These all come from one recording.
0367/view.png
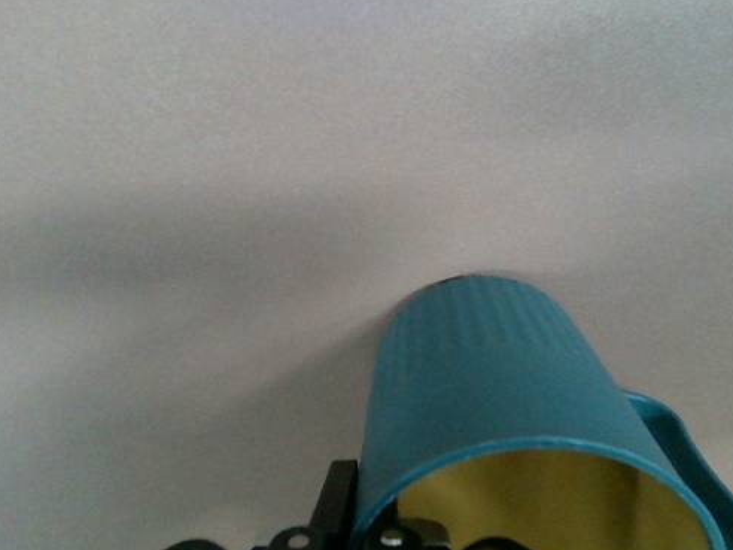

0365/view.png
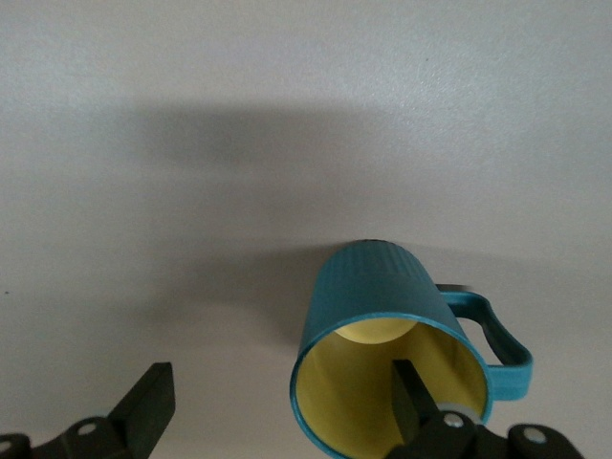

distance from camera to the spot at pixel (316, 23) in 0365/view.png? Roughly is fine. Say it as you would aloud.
one hundred ninety-seven millimetres

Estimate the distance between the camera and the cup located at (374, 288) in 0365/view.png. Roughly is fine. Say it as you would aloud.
one hundred sixty-nine millimetres

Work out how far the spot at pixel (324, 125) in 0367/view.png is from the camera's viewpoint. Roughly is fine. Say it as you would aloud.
one hundred seventy-nine millimetres

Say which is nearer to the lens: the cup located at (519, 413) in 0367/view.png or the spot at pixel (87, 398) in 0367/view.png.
the cup located at (519, 413) in 0367/view.png

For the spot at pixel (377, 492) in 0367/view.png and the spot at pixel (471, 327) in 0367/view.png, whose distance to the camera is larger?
the spot at pixel (471, 327) in 0367/view.png

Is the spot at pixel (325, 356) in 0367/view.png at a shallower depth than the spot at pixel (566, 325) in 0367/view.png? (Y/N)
N

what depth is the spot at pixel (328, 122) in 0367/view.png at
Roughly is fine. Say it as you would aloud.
one hundred seventy-nine millimetres

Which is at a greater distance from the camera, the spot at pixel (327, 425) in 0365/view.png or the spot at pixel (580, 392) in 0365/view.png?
the spot at pixel (580, 392) in 0365/view.png

